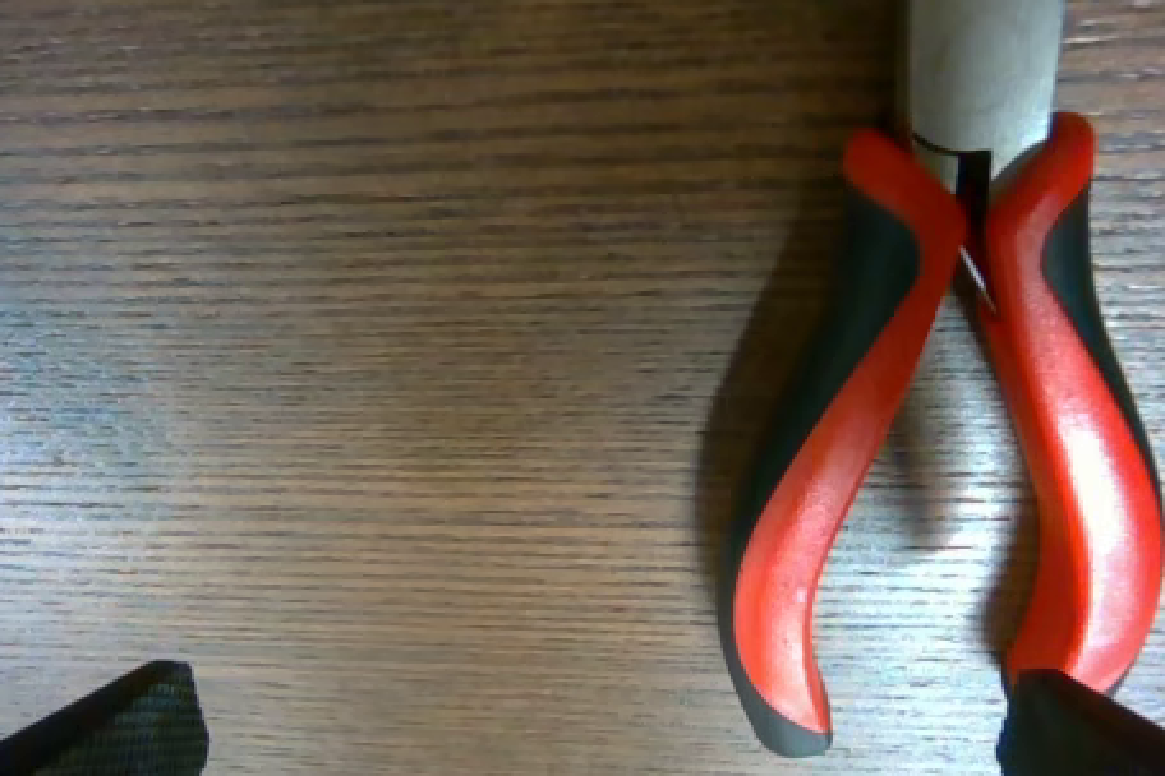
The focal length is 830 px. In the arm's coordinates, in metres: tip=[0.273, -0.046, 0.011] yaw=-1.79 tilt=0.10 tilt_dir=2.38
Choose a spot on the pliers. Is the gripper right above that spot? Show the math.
Pliers: at (969, 187)
Going straight down, the gripper lands at: (609, 574)
Gap right in the picture ≈ 0.033 m
Gap up in the picture ≈ 0.057 m
Picture right, in the arm's axes = (cos(yaw), sin(yaw)) = (cos(-1.79), sin(-1.79)) = (-0.217, -0.976)
Picture up, in the arm's axes = (-sin(yaw), cos(yaw)) = (0.976, -0.217)
Move = gap right × picture right + gap up × picture up = 0.033 × (-0.217, -0.976) + 0.057 × (0.976, -0.217) = (0.048, -0.045) m
New position = tip + move = (0.273, -0.046) + (0.048, -0.045) = (0.321, -0.091) m
Distance to move = √(0.048² + (-0.045)²) = 0.066 m
Lined up (within 0.02 m)? 0.066 ≥ 0.02, so no
